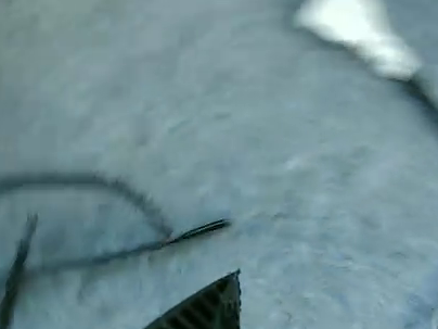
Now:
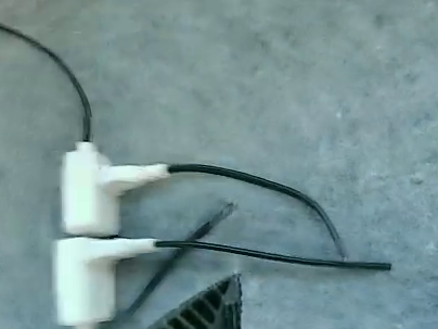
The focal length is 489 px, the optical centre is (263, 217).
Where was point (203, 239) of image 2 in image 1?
[28, 261]
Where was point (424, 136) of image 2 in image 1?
[209, 57]
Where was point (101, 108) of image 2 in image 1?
out of view
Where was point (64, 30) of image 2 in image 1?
out of view
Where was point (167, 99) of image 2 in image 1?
out of view
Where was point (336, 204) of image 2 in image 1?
[150, 173]
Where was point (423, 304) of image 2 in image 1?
[278, 248]
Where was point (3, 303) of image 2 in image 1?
out of view
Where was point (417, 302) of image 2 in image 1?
[272, 247]
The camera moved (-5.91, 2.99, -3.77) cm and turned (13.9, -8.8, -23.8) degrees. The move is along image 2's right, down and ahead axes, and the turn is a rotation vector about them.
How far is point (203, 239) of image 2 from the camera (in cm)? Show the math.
Match in image 1: (28, 261)
Lens distortion: small
Without the rotation = (28, 261) rotated by (-13.9, 8.8, 23.8) degrees = (86, 293)
Parallax in x = 86 - 203 = -117 px
Pixels from centre = 86 - 263 = -177 px
Depth = (focal length * move right - pixels from centre * move ahead) / parallax = (489 * (-5.91) - (-177) * (-3.77)) / (-117) = (-2889.99 - 667.29) / (-117) = -3557.28 / (-117) = 30.4 cm
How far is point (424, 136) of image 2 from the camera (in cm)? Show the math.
Match in image 1: (209, 57)
Lens distortion: small
Without the rotation = (209, 57) rotated by (-13.9, 8.8, 23.8) degrees = (326, 185)
Parallax in x = 326 - 424 = -98 px
Pixels from centre = 326 - 263 = 63 px
Depth = (focal length * move right - pixels from centre * move ahead) / parallax = (489 * (-5.91) - 63 * (-3.77)) / (-98) = (-2889.99 - (-237.51)) / (-98) = -2652.48 / (-98) = 27.1 cm
